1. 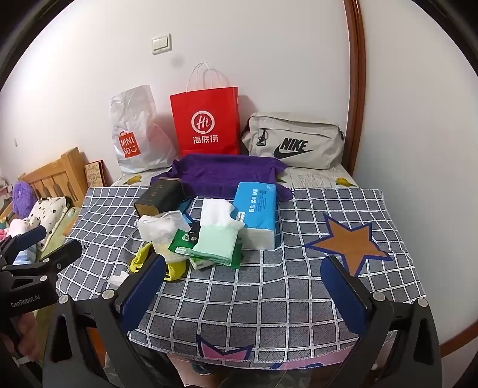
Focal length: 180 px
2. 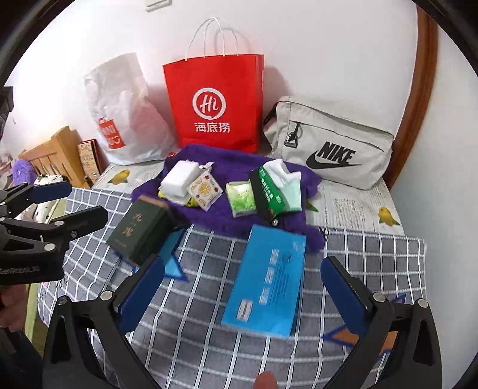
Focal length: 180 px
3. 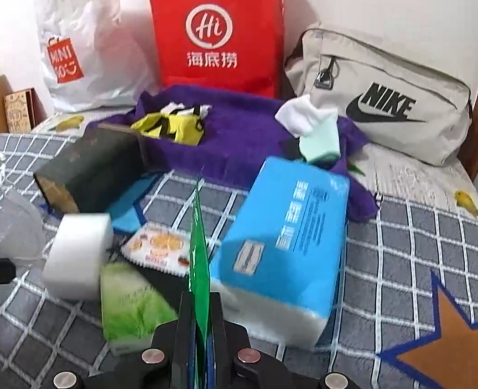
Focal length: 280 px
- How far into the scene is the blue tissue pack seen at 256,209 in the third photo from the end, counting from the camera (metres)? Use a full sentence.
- The blue tissue pack seen at 256,209 in the third photo from the end has a depth from the camera of 0.351m.
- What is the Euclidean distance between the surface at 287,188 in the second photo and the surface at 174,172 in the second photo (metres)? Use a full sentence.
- The surface at 174,172 in the second photo lies at a distance from the surface at 287,188 in the second photo of about 0.232m.
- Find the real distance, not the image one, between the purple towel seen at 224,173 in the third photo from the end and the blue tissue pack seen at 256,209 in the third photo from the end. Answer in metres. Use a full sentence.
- The real-world distance between the purple towel seen at 224,173 in the third photo from the end and the blue tissue pack seen at 256,209 in the third photo from the end is approximately 0.280m.
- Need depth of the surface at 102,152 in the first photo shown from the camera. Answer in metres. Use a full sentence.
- Seen from the camera, the surface at 102,152 in the first photo shown lies at a depth of 0.778m.
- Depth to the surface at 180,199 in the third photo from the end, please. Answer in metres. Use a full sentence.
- The distance between the lens and the surface at 180,199 in the third photo from the end is 0.463m.
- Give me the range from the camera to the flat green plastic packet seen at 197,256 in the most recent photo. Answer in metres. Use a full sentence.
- The range from the camera to the flat green plastic packet seen at 197,256 in the most recent photo is 0.112m.
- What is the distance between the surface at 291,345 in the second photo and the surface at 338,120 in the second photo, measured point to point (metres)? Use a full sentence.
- The vector from the surface at 291,345 in the second photo to the surface at 338,120 in the second photo has a length of 0.461m.
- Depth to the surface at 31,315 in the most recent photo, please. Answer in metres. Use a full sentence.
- Along the camera's viewing axis, the surface at 31,315 in the most recent photo is 0.186m out.
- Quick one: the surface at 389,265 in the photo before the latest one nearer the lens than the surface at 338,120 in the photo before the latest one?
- Yep.
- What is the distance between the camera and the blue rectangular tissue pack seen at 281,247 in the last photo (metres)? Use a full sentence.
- The blue rectangular tissue pack seen at 281,247 in the last photo lies at roughly 0.191m from the camera.
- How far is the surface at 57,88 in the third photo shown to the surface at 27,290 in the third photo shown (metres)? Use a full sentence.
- The vector from the surface at 57,88 in the third photo shown to the surface at 27,290 in the third photo shown has a length of 0.462m.
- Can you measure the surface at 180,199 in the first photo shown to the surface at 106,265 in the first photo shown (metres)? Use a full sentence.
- The surface at 180,199 in the first photo shown and the surface at 106,265 in the first photo shown are 0.254m apart.
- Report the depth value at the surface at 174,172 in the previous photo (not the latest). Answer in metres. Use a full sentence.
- Relative to the camera, the surface at 174,172 in the previous photo (not the latest) sits at a depth of 0.359m.
